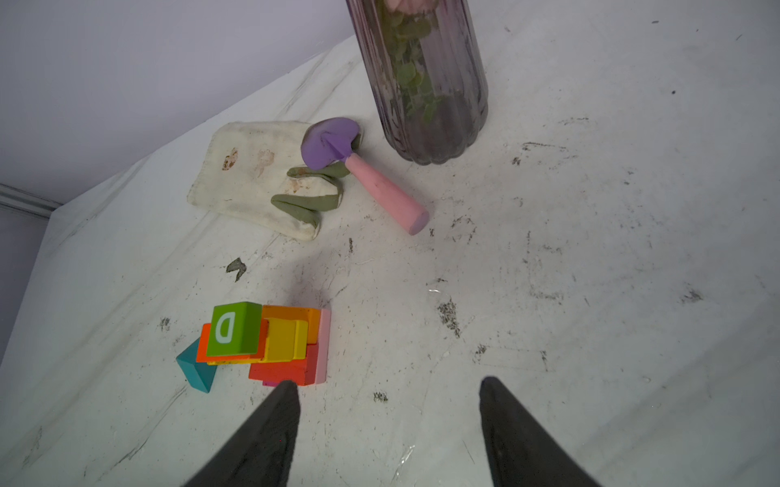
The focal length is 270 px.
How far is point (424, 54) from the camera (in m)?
0.183
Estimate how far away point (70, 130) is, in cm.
46.3
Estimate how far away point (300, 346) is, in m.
0.222
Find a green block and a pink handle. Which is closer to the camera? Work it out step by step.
Green block: at (234, 337), depth ≈ 17.2 cm
Pink handle: at (396, 201), depth ≈ 24.7 cm
Depths: 17.2 < 24.7
Closer to the camera: green block
